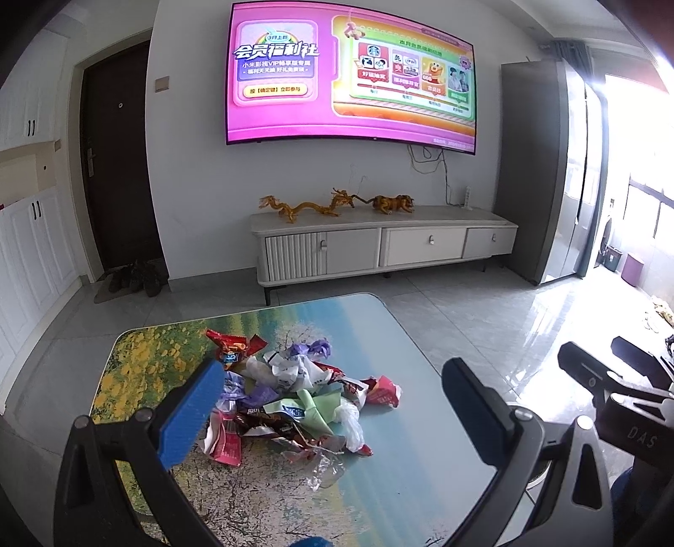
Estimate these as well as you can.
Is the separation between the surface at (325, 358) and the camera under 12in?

nope

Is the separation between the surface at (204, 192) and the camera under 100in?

yep

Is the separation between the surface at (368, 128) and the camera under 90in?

yep

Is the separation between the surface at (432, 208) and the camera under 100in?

yep

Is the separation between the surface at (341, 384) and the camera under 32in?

yep

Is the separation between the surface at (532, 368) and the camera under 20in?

nope

